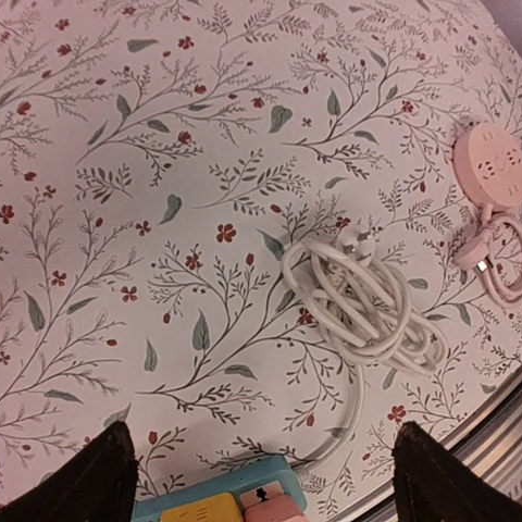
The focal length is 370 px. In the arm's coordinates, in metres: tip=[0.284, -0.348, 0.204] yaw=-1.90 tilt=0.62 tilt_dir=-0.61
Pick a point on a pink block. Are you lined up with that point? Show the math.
Pink block: pixel (282, 508)
Where the gripper would land, going straight down: (214, 360)
Error right in the picture ≈ 0.044 m
Error up in the picture ≈ -0.108 m
Picture right, in the arm's axes = (cos(yaw), sin(yaw)) = (cos(-1.90), sin(-1.90)) = (-0.323, -0.946)
Picture up, in the arm's axes = (-sin(yaw), cos(yaw)) = (0.946, -0.323)
Move = error right * picture right + error up * picture up = 0.044 * (-0.323, -0.946) + (-0.108) * (0.946, -0.323) = (-0.116, -0.007) m
New position = tip + move = (0.284, -0.348) + (-0.116, -0.007) = (0.168, -0.355) m
Length of the move = sqrt((-0.116)^2 + (-0.007)^2) = 0.116 m
Lined up (within 0.02 m)? 0.116 >= 0.02, so no
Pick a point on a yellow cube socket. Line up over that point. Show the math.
Yellow cube socket: pixel (219, 508)
Where the gripper would land, going straight down: (214, 360)
Error right in the picture ≈ -0.002 m
Error up in the picture ≈ -0.104 m
Picture right, in the arm's axes = (cos(yaw), sin(yaw)) = (cos(-1.90), sin(-1.90)) = (-0.323, -0.946)
Picture up, in the arm's axes = (-sin(yaw), cos(yaw)) = (0.946, -0.323)
Move = error right * picture right + error up * picture up = -0.002 * (-0.323, -0.946) + (-0.104) * (0.946, -0.323) = (-0.098, 0.035) m
New position = tip + move = (0.284, -0.348) + (-0.098, 0.035) = (0.186, -0.313) m
Length of the move = sqrt((-0.098)^2 + 0.035^2) = 0.104 m
Lined up before the move (within 0.02 m)? 0.104 >= 0.02, so no
